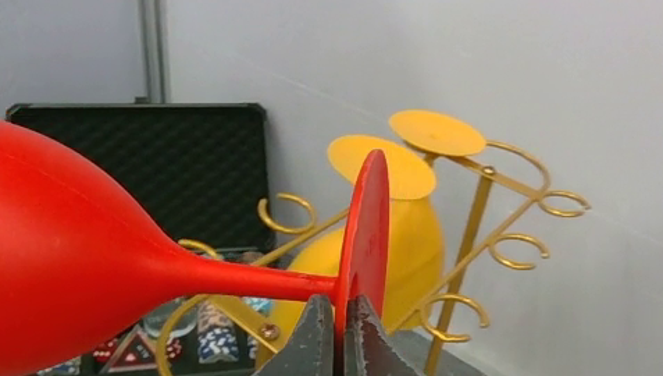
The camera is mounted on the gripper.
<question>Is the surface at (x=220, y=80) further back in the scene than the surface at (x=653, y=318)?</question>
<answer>Yes.</answer>
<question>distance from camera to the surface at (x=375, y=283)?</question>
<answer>16.7 cm.</answer>
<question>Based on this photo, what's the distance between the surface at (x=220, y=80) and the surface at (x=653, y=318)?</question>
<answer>65.1 cm.</answer>
